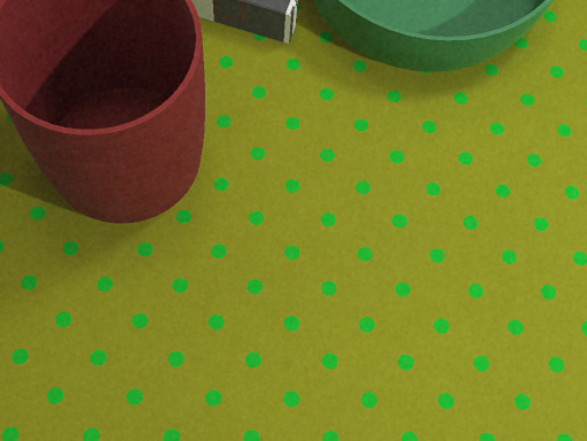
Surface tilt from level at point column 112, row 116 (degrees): 0
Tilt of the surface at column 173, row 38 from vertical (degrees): 2
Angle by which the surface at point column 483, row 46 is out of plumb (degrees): 4
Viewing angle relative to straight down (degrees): 23
